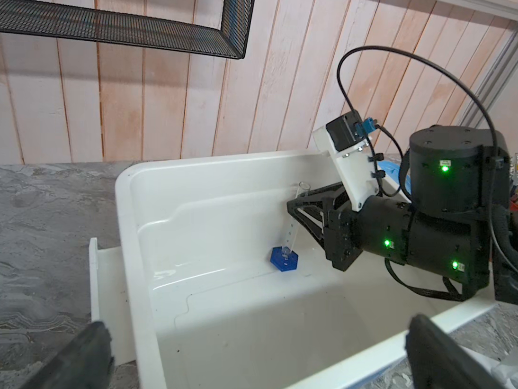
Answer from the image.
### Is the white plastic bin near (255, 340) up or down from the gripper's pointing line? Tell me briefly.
You'd move down.

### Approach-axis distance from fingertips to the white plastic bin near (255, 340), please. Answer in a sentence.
The forward offset of the white plastic bin near (255, 340) from the gripper's fingertips along the gripper's axis is 18.9 centimeters.

